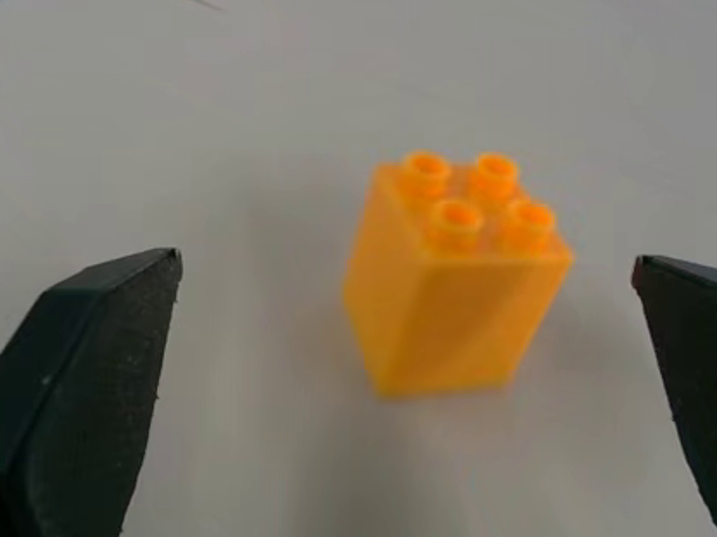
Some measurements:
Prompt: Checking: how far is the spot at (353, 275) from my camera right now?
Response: Depth: 17.2 cm.

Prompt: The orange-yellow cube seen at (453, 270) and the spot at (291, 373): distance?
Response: 4.4 cm

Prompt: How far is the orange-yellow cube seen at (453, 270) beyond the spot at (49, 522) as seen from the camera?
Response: 7.8 cm.

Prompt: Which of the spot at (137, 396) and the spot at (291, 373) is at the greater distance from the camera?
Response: I think the spot at (291, 373).

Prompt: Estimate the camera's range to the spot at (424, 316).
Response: I'd estimate 14.6 cm.

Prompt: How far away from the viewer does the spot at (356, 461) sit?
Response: Depth: 14.0 cm.

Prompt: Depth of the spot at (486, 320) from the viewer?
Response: Its depth is about 15.0 cm.

